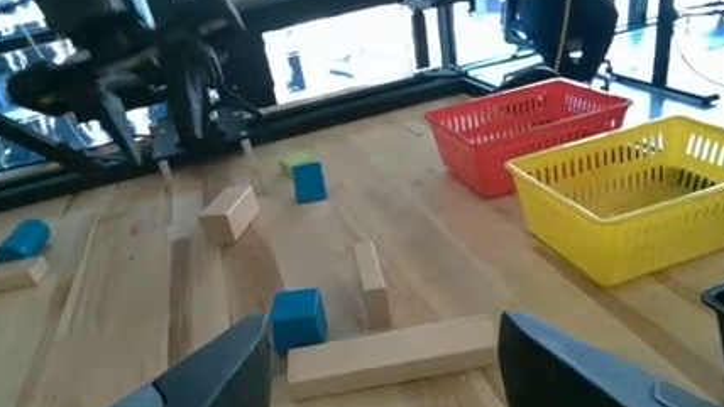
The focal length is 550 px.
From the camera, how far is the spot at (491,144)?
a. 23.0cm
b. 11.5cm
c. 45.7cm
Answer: c
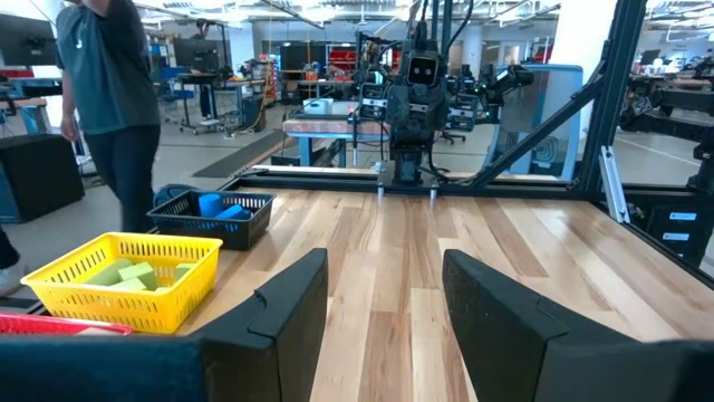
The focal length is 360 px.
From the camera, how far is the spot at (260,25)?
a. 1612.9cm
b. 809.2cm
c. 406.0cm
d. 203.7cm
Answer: c
